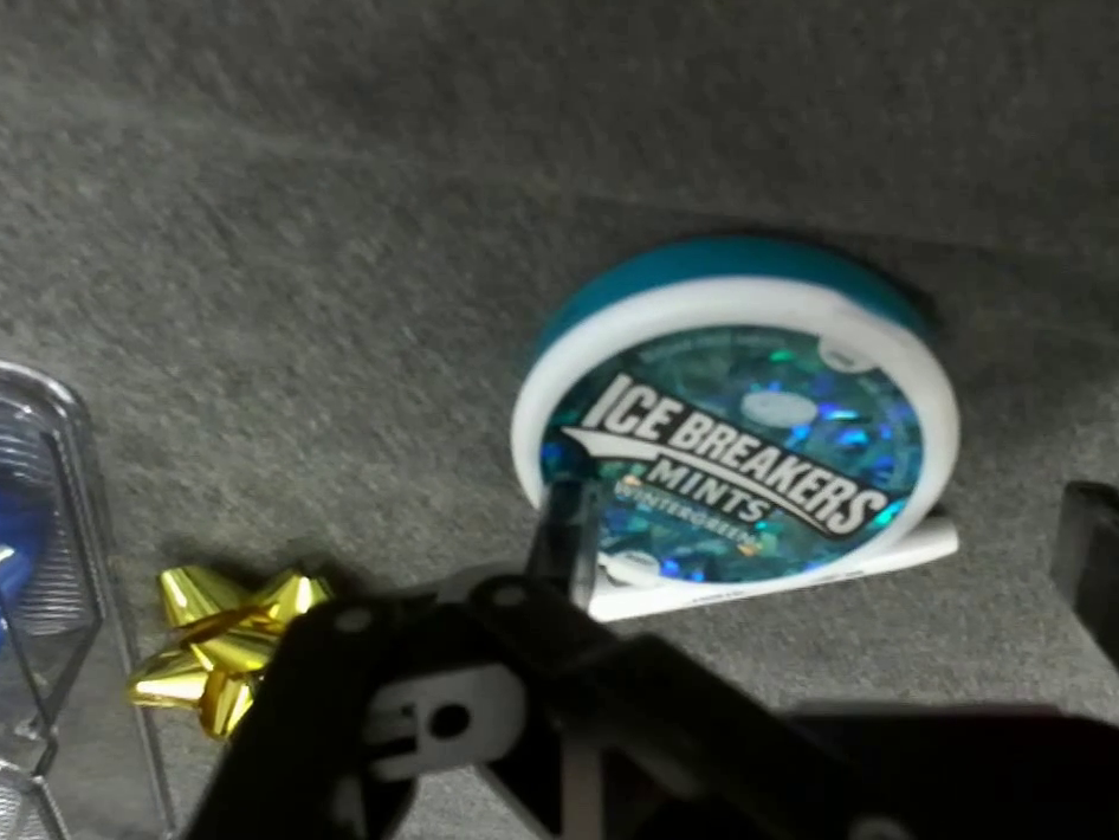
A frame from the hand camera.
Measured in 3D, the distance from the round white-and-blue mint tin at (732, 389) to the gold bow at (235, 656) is 13 cm.
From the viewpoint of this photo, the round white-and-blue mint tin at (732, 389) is 15 cm away.
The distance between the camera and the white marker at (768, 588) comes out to 20 cm.
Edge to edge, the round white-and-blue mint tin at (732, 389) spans 8 cm.
